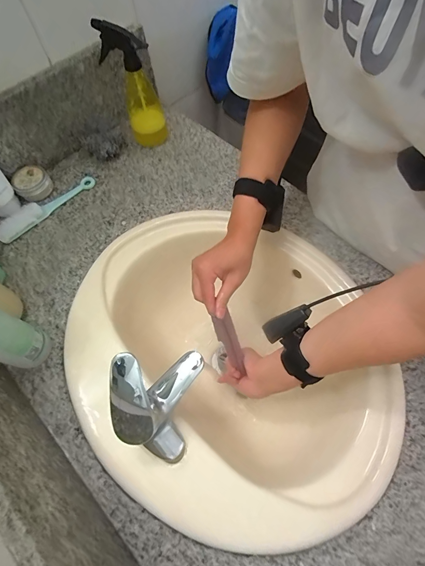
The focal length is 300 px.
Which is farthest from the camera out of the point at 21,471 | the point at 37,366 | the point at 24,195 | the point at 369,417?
the point at 24,195

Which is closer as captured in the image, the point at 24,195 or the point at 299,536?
the point at 299,536

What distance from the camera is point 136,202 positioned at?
1.979 ft

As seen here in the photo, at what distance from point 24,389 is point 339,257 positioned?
0.550 m

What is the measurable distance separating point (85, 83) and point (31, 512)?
678mm

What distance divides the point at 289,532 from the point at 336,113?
0.475m

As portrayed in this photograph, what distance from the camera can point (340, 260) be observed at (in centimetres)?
52.5

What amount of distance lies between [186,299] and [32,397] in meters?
0.284

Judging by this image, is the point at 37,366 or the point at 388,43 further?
the point at 37,366

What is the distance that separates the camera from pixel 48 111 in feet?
1.891

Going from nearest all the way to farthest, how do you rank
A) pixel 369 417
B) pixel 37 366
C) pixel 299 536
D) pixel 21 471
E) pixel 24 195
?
pixel 21 471, pixel 299 536, pixel 369 417, pixel 37 366, pixel 24 195

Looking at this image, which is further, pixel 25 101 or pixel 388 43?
pixel 25 101

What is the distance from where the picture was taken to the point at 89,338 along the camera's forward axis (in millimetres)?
486

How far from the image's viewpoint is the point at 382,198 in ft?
1.283

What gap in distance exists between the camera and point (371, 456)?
15.21 inches

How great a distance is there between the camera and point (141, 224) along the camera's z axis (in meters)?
0.565

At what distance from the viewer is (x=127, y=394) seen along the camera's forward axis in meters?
0.389

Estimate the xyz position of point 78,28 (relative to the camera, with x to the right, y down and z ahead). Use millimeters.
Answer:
(-275, -522, 623)

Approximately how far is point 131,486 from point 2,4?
2.368 ft

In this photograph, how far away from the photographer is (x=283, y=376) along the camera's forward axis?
0.411 m

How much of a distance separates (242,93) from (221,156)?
0.262 metres

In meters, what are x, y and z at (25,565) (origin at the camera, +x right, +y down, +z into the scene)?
(-0.154, 0.234, 0.254)

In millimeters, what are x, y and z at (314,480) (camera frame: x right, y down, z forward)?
(133, 257, 391)
